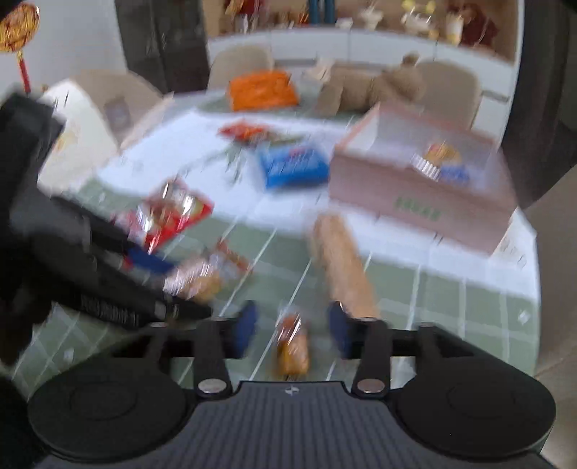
The long biscuit roll near (344, 267) or the small orange snack near (293, 344): which one is farther away from the camera? Answer in JSON.
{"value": "long biscuit roll"}

Pixel (385, 348) or pixel (121, 417): which one is farther away from the camera? Answer in JSON.
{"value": "pixel (385, 348)"}

Pixel (487, 270) or pixel (103, 181): which one is farther away from the camera? Answer in JSON.
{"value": "pixel (103, 181)"}

Pixel (484, 194) or pixel (172, 106): which one is farther away from the camera? Answer in JSON.
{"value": "pixel (172, 106)"}

How far does the camera sit from pixel (377, 60) in cm? Answer in JSON.
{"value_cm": 102.6}

